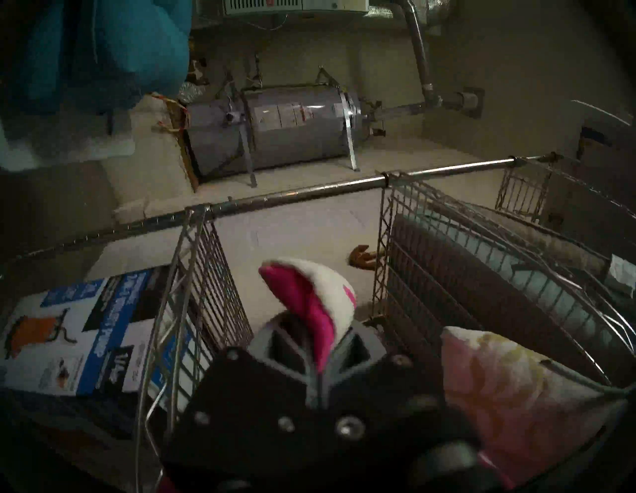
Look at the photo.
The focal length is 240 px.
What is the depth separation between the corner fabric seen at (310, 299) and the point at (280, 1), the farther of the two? 1.18 m
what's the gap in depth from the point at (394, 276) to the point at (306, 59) 1.50 m
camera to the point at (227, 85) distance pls 1.88 m
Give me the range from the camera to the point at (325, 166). 2.12 m
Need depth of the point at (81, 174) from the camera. 1.16 m
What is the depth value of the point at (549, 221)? 0.70 m
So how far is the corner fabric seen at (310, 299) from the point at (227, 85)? 2.34 m
